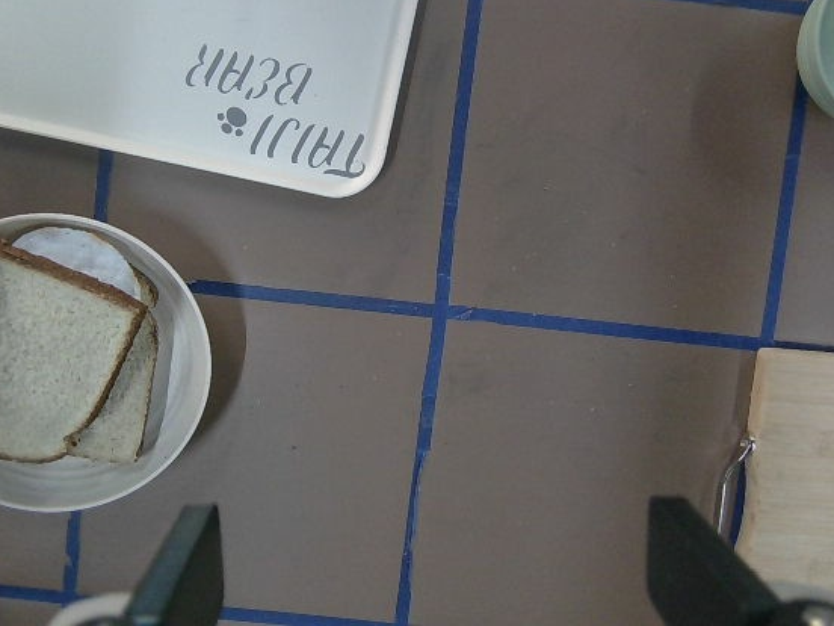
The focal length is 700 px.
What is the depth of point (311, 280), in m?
0.498
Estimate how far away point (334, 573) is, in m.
0.514
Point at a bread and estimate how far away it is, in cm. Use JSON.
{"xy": [37, 342], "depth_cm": 45.4}
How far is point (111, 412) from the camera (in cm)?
47.2
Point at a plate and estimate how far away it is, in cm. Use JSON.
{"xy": [70, 483], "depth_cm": 49.3}
